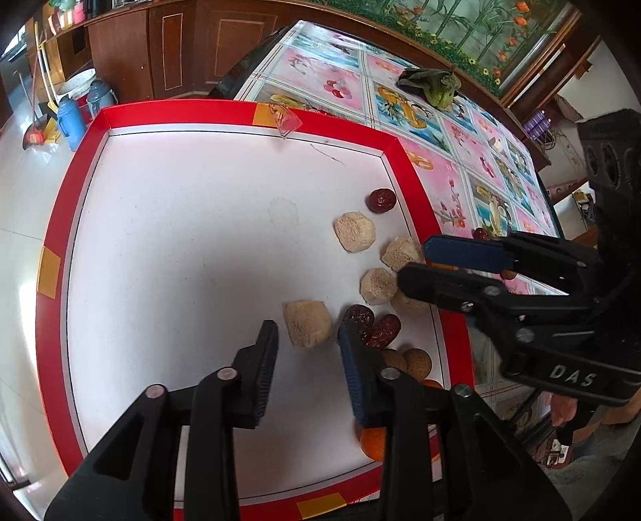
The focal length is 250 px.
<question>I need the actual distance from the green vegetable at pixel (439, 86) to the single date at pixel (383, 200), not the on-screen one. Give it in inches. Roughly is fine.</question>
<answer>Approximately 13 inches</answer>
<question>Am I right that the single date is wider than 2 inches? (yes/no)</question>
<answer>No</answer>
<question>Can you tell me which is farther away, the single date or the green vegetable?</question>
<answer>The green vegetable</answer>
